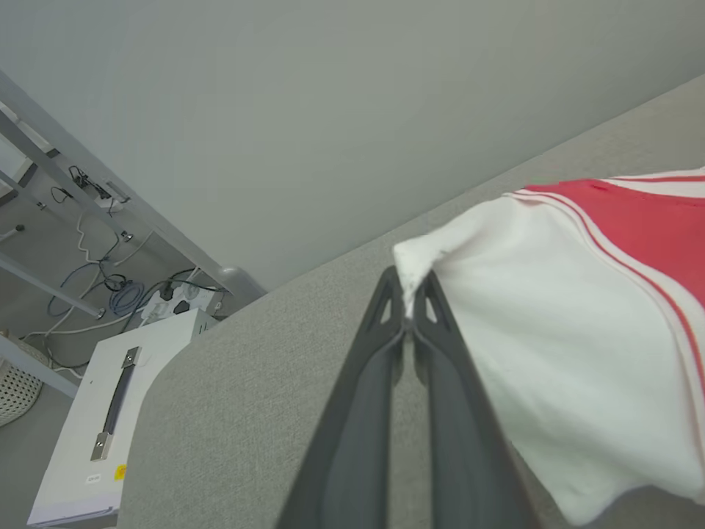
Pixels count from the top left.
Input: How far is the spot at pixel (661, 36) from me, looking through this camera?
Output: approx. 18.9 inches
Input: Please compute the straight-line distance between the spot at pixel (106, 30) and the spot at pixel (659, 165).
Output: approx. 21.7 inches
Input: What depth would a depth sensor at the camera report for the spot at pixel (659, 165)?
Output: approx. 10.9 inches
